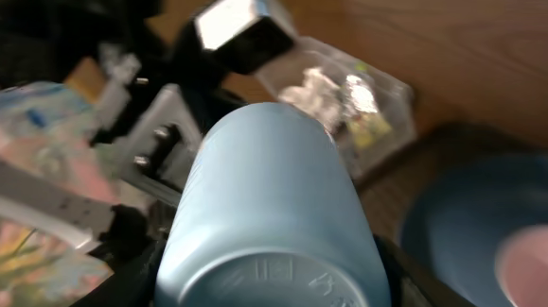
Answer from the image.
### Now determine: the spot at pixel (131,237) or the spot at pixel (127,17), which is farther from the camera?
the spot at pixel (131,237)

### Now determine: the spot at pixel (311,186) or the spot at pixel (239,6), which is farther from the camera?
the spot at pixel (239,6)

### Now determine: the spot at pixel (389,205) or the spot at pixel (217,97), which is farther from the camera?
the spot at pixel (389,205)

